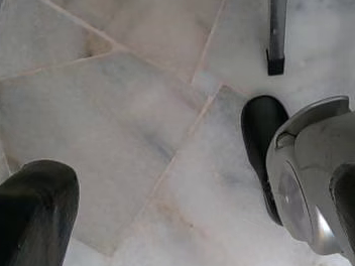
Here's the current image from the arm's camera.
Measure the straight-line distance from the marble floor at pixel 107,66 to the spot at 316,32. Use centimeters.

30.6 cm

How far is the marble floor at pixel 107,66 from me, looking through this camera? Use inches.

24.5 in

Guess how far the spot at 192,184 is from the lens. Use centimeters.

62.7 cm

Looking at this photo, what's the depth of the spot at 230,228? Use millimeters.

627 mm

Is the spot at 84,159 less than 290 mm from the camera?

No

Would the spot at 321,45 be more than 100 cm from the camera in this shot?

No

